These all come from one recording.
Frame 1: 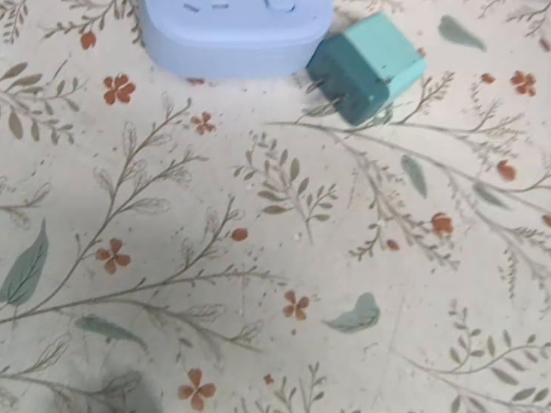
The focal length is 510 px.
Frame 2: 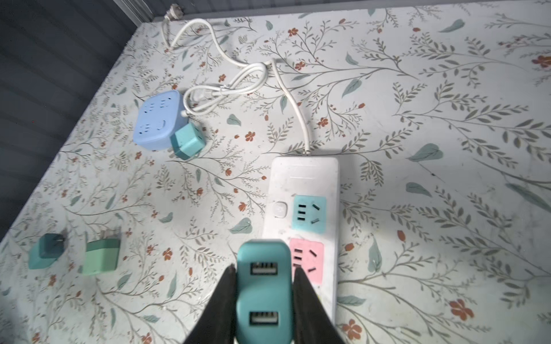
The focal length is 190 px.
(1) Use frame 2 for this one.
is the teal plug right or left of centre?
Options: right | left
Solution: left
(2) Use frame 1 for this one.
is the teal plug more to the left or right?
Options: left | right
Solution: right
